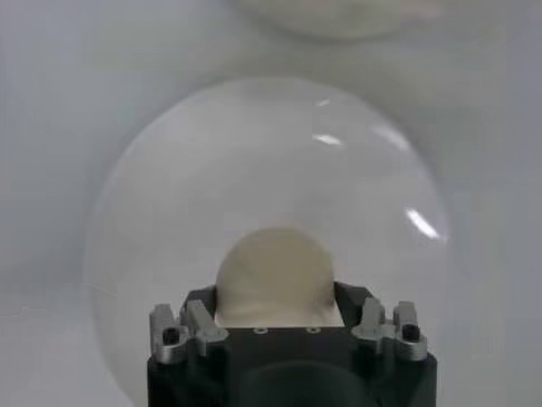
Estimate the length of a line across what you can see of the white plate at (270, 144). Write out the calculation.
Actual size ≈ 30.0 cm
Edge pixels: (83, 262), (437, 196)
Size in pixels = √((437 − 83)² + (262 − 196)²) = 360 px
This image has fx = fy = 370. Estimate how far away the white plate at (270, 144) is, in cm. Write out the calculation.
Depth = focal length × actual size / size in pixels = 370 × 30.0 / 360 = 30.8 cm
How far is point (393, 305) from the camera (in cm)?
33.5
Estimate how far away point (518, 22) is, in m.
0.383
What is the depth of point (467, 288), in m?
0.367
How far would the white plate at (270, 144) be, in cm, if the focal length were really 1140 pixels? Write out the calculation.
Depth = focal length × actual size / size in pixels = 1140 × 30.0 / 360 = 95.0 cm
